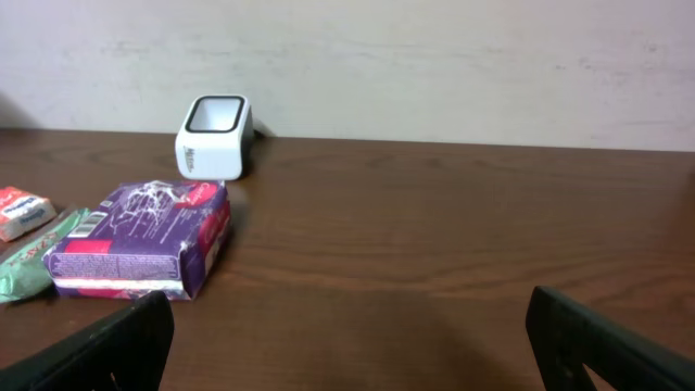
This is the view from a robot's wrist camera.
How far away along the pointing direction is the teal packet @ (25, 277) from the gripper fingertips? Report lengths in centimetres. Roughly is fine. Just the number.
15
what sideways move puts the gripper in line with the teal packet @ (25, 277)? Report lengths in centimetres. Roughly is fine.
left 26
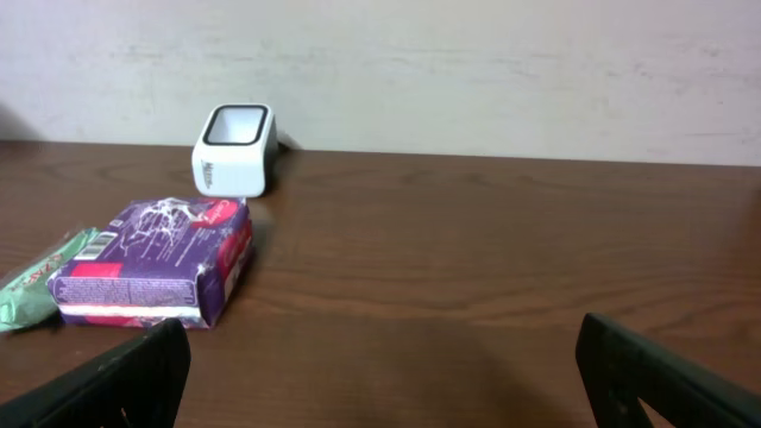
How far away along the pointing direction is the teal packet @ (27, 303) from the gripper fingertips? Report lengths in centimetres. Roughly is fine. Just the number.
15
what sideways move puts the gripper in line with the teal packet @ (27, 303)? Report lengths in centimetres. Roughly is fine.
left 26
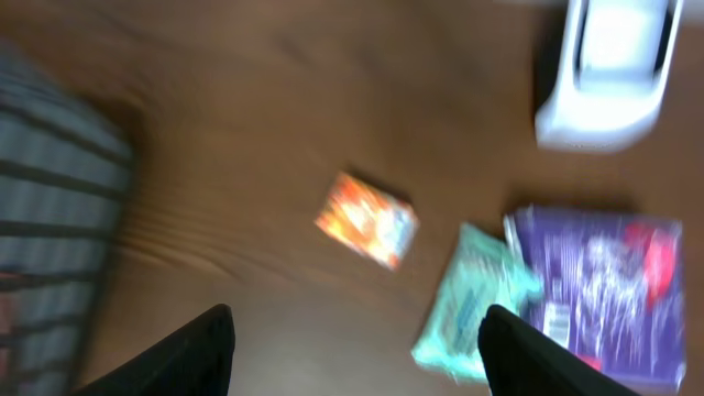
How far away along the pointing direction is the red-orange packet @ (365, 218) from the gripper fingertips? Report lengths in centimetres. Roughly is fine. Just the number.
21
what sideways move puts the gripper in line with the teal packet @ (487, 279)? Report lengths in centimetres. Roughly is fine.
right 11
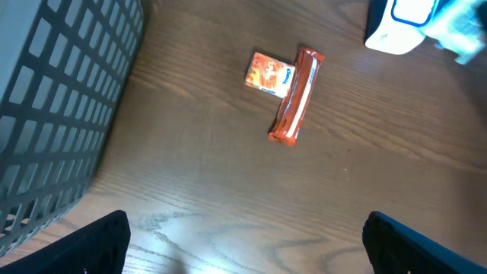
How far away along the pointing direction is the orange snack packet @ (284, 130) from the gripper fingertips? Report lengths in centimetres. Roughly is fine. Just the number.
31
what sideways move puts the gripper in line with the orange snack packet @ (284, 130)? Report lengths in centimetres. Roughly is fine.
right 7
